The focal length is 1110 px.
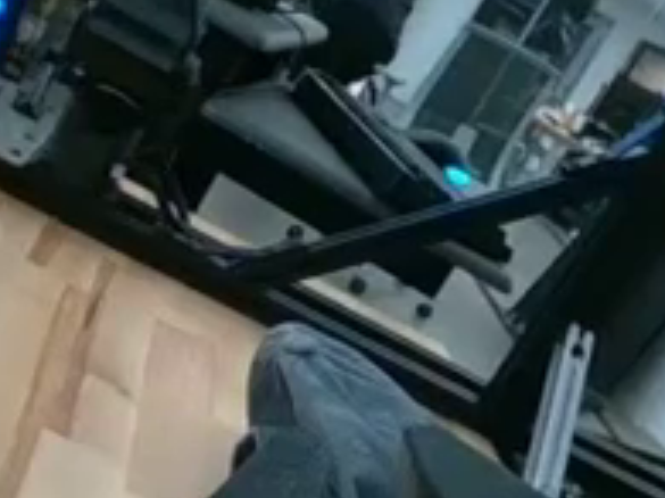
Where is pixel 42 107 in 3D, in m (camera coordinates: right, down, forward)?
(-0.213, -0.103, 0.796)

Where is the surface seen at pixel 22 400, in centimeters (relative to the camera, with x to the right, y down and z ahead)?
(-13.4, 6.5, 46.6)

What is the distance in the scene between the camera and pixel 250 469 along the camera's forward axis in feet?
0.303

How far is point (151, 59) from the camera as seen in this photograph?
28.72 inches

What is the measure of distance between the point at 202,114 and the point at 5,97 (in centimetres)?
26.5

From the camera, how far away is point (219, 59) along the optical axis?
108.8 centimetres

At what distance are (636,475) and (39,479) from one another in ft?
2.017

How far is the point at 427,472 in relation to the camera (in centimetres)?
9.4

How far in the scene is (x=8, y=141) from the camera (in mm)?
705

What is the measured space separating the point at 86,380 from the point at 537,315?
0.419 m

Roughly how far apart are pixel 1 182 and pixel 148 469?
27.9 cm

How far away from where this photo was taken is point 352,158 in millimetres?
1103

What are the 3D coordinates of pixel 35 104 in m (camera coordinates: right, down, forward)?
(-0.216, -0.105, 0.789)

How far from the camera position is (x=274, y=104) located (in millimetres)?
1196

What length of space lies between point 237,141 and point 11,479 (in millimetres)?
637

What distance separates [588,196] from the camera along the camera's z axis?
0.808 m

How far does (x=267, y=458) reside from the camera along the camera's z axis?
0.307 feet
